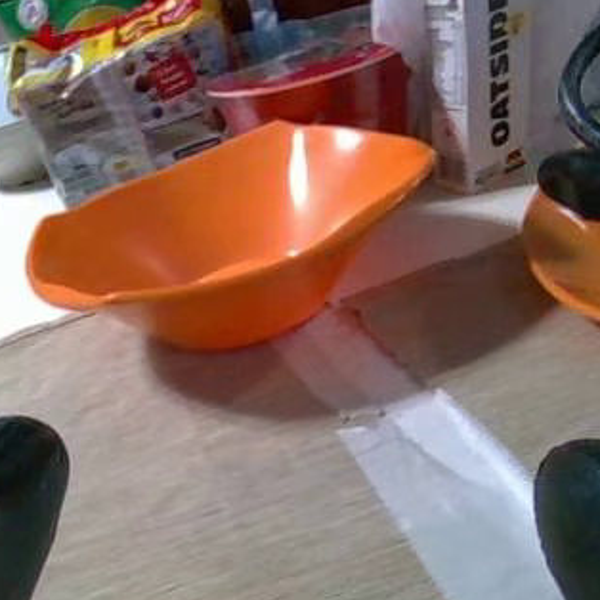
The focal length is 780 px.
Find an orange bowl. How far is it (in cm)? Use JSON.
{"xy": [228, 228], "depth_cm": 43.9}
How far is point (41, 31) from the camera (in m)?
0.536
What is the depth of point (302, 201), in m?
0.426
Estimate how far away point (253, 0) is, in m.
0.534
